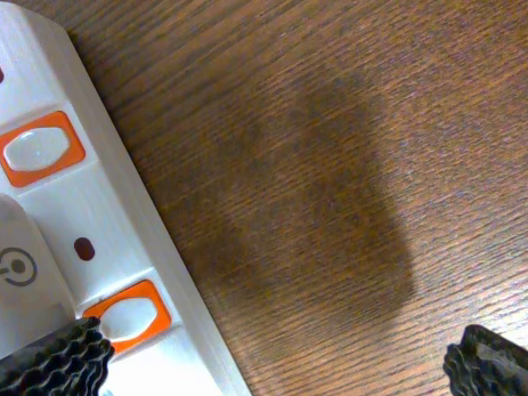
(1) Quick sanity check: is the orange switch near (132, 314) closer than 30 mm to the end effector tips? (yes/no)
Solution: no
